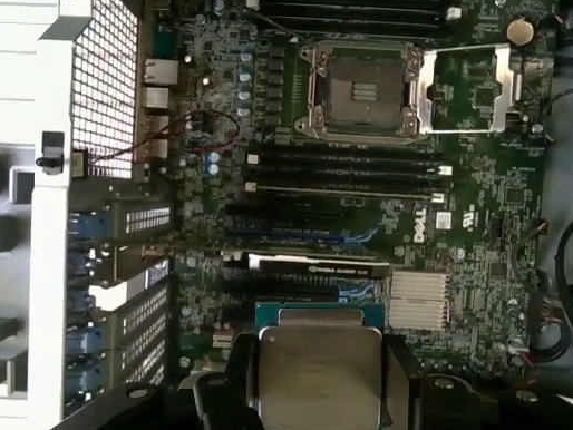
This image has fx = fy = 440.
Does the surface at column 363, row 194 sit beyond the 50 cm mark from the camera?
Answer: No.
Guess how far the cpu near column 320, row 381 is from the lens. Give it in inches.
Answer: Around 6.1 in.
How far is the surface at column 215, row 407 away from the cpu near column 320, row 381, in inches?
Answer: Around 2.5 in.
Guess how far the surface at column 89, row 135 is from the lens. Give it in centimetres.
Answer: Around 23.3 cm.
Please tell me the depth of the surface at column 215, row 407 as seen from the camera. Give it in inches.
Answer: Around 3.9 in.
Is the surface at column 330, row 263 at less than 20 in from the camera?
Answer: Yes.
